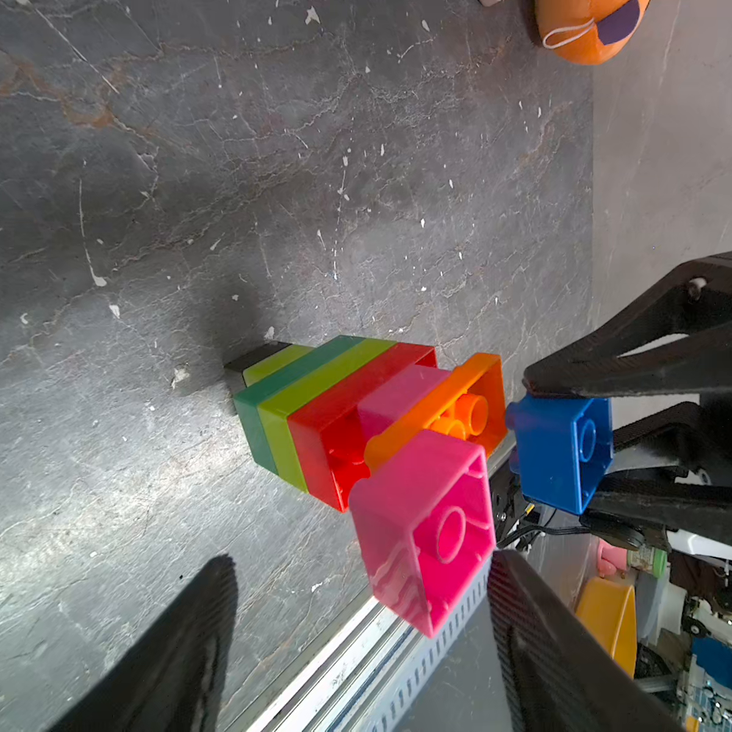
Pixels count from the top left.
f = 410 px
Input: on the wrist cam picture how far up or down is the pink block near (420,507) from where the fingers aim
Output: Up: 2.1cm
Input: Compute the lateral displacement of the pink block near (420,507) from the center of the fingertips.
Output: Right: 1.2cm
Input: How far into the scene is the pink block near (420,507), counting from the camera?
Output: 8.7cm
